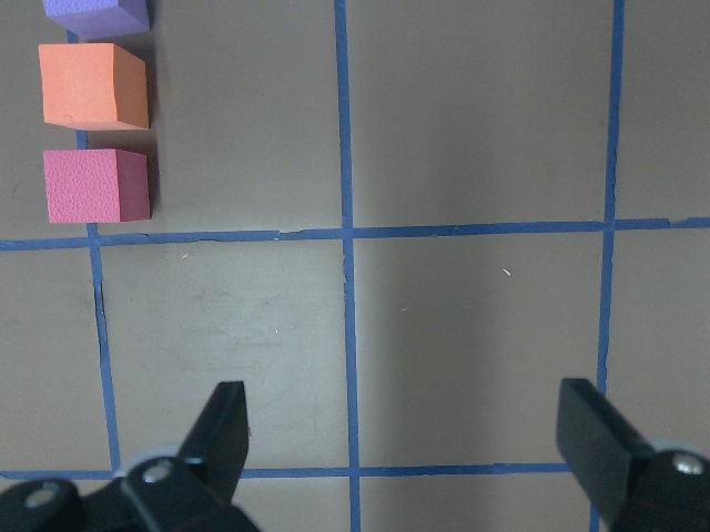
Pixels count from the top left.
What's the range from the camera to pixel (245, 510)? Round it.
About 52 centimetres
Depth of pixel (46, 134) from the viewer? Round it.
About 48 centimetres
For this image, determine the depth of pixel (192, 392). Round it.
About 51 centimetres
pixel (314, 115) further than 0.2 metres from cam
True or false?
True
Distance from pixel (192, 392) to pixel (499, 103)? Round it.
About 40 centimetres
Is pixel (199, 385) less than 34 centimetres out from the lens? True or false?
False
